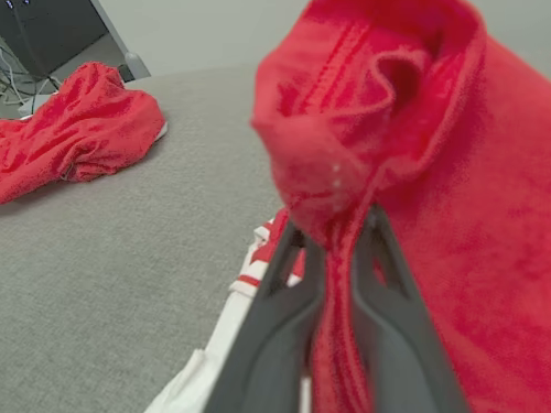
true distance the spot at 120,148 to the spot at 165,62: 72.6 cm
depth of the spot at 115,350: 26.1 cm
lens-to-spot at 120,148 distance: 39.6 cm
